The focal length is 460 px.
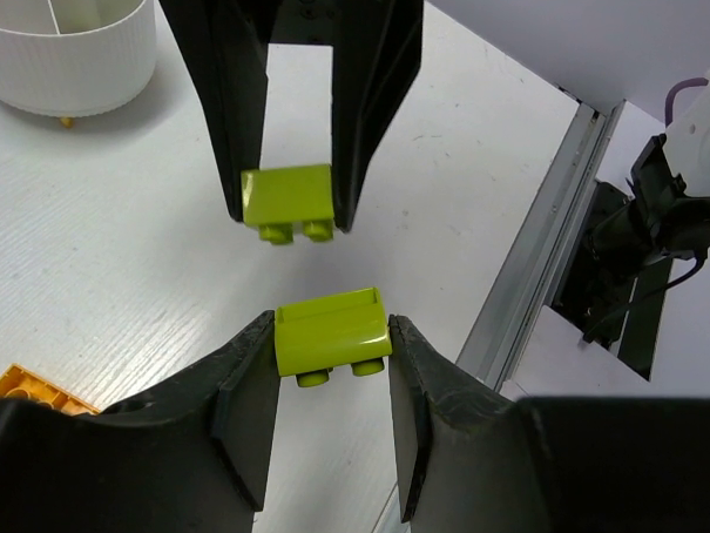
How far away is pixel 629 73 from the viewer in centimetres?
61.4

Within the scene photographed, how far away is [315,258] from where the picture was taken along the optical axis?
0.394 meters

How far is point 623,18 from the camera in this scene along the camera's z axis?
0.574 meters

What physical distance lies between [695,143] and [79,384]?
46.0cm

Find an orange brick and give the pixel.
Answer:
(21,389)

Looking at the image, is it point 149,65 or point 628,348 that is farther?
point 628,348

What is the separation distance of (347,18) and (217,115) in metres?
0.052

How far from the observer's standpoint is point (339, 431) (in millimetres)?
334

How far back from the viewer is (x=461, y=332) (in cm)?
40.3

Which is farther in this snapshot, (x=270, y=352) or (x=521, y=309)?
(x=521, y=309)

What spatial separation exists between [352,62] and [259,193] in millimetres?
54

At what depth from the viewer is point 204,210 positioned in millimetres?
384

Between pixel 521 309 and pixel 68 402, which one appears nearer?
pixel 68 402

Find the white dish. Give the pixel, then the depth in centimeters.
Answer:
(68,46), 31.2 centimeters

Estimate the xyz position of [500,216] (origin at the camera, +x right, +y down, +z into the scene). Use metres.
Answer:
(0.151, -0.052, 0.479)

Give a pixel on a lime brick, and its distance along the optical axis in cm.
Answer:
(331,330), 12.7 cm

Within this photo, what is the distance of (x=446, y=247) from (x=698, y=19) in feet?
1.408

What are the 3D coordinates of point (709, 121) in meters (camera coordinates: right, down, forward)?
(0.244, -0.100, 0.316)

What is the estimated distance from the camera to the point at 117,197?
1.203 ft

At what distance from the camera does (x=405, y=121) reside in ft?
1.650
